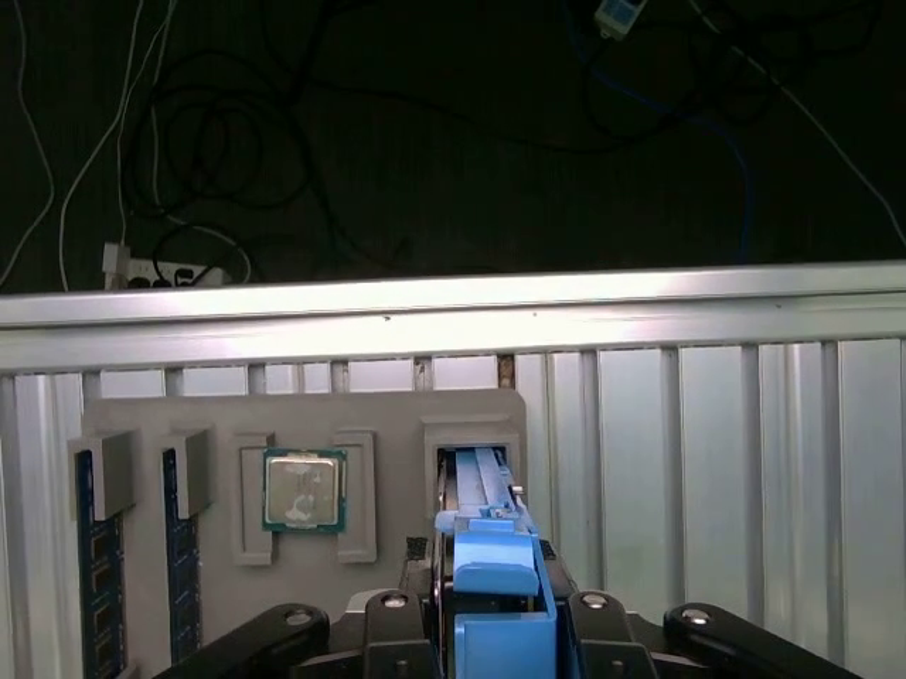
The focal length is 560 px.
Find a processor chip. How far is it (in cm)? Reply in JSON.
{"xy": [302, 491], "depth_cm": 24.9}
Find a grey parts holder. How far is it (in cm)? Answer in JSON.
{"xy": [381, 418], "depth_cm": 26.1}
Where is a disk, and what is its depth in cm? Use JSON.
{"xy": [479, 494], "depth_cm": 17.2}
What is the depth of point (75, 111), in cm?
108.8
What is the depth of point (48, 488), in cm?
26.6
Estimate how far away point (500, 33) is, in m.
1.080
